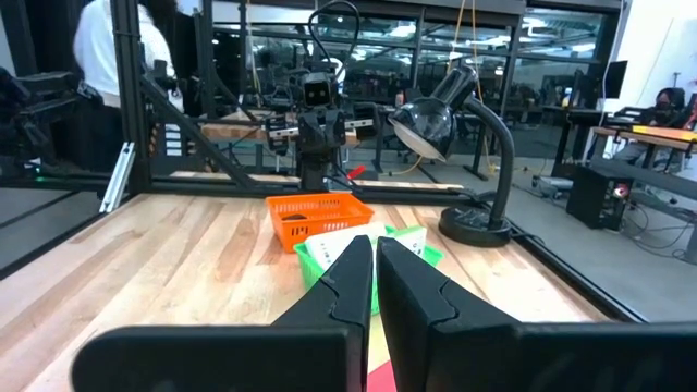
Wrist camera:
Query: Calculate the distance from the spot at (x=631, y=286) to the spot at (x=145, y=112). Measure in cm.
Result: Approx. 266.9 centimetres.
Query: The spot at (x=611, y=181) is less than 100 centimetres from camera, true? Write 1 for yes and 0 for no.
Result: 0
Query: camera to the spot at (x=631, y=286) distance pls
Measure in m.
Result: Approx. 2.129 metres.
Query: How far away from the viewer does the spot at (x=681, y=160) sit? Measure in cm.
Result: Approx. 287.2 centimetres.
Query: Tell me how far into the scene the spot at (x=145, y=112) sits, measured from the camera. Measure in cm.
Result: Approx. 71.8 centimetres.
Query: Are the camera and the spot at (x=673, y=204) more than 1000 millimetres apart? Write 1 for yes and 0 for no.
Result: 1
